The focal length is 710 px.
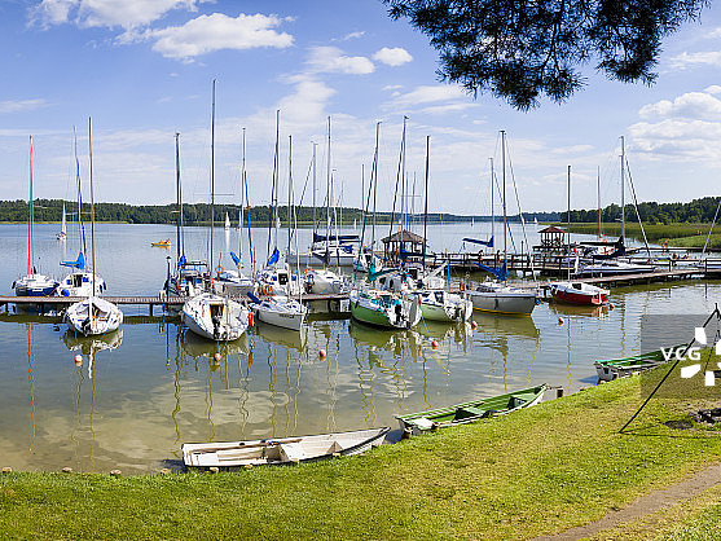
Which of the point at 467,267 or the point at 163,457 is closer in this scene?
the point at 163,457

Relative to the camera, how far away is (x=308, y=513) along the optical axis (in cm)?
1044

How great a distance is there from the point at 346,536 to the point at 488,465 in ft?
11.8

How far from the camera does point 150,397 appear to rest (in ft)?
75.7

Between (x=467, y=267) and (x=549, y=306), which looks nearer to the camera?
(x=549, y=306)

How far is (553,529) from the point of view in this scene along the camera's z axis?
9100 mm

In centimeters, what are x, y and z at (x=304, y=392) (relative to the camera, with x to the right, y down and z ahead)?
(-180, 400, 2341)

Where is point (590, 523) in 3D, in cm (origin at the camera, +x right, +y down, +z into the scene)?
(302, 332, 912)

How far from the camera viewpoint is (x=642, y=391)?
16.5 m

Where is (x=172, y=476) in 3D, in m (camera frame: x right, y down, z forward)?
(-3.32, 3.67, 12.91)

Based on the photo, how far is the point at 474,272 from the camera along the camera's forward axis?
65.7m

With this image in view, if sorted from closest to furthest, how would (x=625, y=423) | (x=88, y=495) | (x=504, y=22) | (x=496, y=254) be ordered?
(x=504, y=22), (x=88, y=495), (x=625, y=423), (x=496, y=254)

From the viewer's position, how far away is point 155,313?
41.6 m

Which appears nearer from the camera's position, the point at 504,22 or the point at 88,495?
the point at 504,22

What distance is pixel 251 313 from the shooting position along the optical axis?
35.2 m

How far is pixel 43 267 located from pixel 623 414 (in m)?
76.6

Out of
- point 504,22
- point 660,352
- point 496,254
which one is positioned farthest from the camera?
point 496,254

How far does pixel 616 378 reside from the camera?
67.6ft

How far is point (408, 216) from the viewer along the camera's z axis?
69.3 meters

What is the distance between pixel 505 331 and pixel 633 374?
15006 mm

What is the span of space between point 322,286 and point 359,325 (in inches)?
520

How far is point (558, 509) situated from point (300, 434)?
32.4 feet

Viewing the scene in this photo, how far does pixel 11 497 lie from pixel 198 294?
28.7 meters
